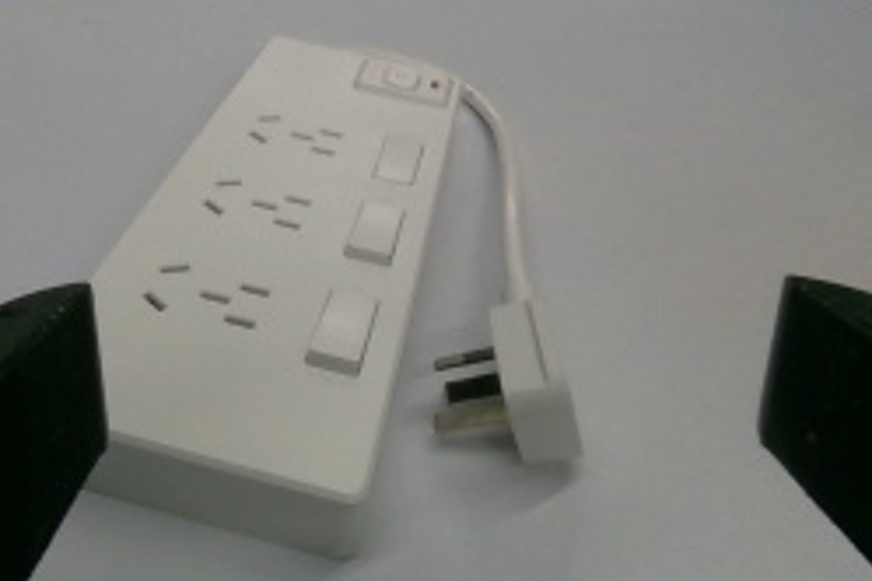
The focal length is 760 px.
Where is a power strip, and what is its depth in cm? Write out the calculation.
Location: (253, 281)
Endpoints: (113, 250), (407, 317)
Size in the image = sqrt((407 - 113)**2 + (317 - 250)**2) = 302 px
Actual size ~ 8.4 cm
Distance from the camera = focal length * actual size / size in the image = 760 * 8.4 / 302 = 21.1 cm
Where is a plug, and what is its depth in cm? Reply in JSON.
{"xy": [513, 400], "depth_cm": 18.9}
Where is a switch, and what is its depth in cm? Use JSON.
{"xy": [348, 316], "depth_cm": 20.5}
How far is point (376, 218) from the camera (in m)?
0.24
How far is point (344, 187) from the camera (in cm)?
25.1
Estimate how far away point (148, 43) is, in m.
0.36
